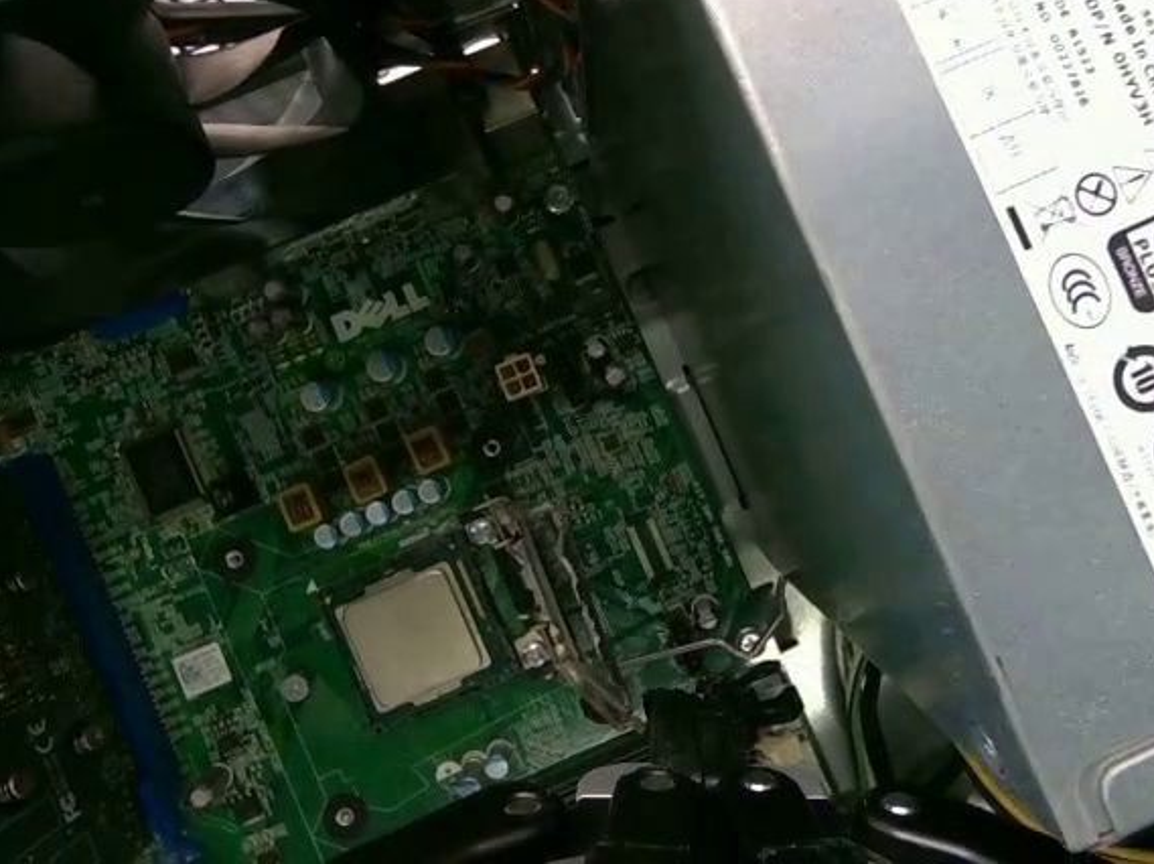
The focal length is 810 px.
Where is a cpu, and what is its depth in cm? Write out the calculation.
Position in the image: (410, 633)
Edge pixels: (390, 577), (437, 698)
Span in pixels = √((437 - 390)² + (698 - 577)²) = 130 px
Real span ≈ 3.5 cm
Depth = focal length · real span / span in pixels = 810 · 3.5 / 130 = 21.8 cm
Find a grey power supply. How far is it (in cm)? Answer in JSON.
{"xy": [966, 297], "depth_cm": 8.1}
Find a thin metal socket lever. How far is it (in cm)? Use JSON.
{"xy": [692, 650], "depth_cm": 21.9}
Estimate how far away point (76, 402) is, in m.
0.214
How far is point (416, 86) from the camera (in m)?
0.187
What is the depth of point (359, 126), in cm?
14.7
